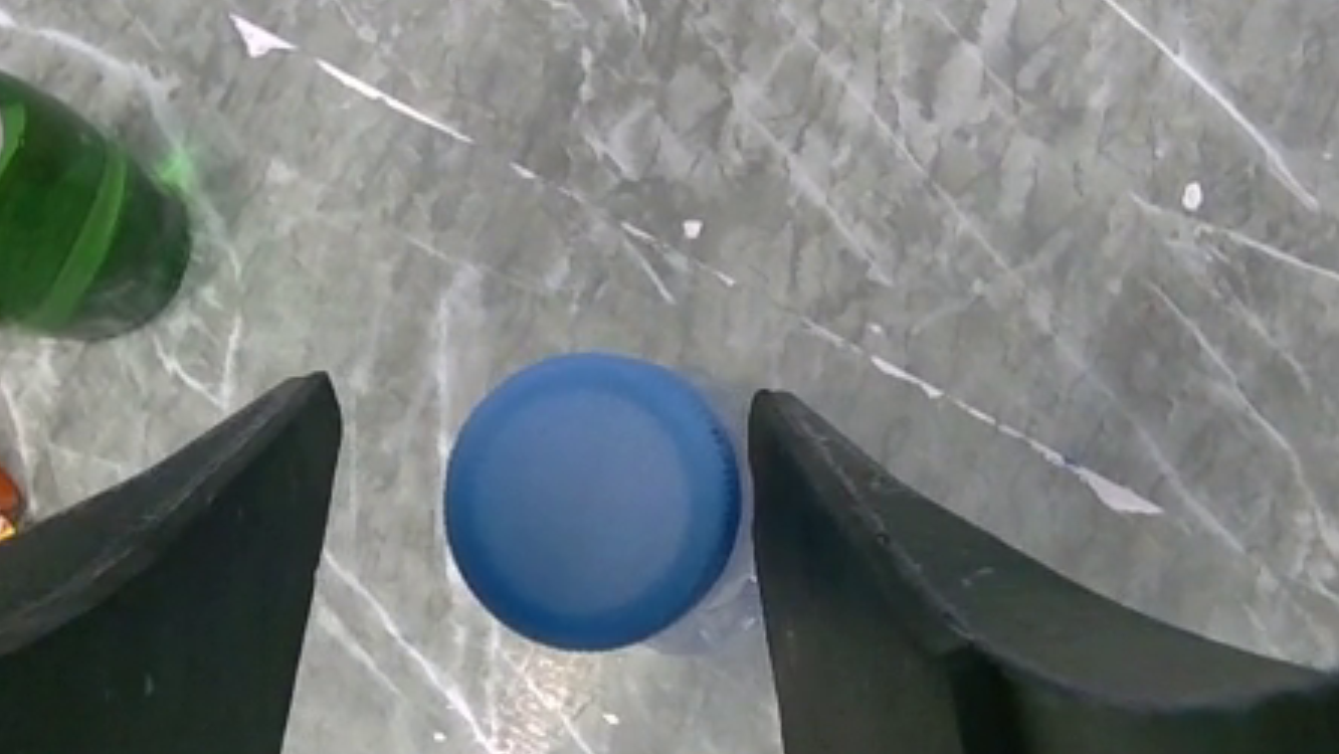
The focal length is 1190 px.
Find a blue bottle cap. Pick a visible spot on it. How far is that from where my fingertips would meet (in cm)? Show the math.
Where the fingertips would meet: at (540, 416), depth ≈ 14.9 cm
Blue bottle cap: at (595, 493), depth ≈ 14.9 cm
Ahead = object depth − fingertip depth = 14.9 − 14.9 = 0.0 cm
Right of the fingertips ≈ 0.7 cm
Down from the fingertips ≈ 1.0 cm
Straight-line distance = √(ahead² + right² + down²) = √(0.0² + 0.7² + 1.0²) = 1.2 cm
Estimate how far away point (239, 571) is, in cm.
11.4
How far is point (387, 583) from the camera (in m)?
0.350
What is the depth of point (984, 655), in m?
0.068
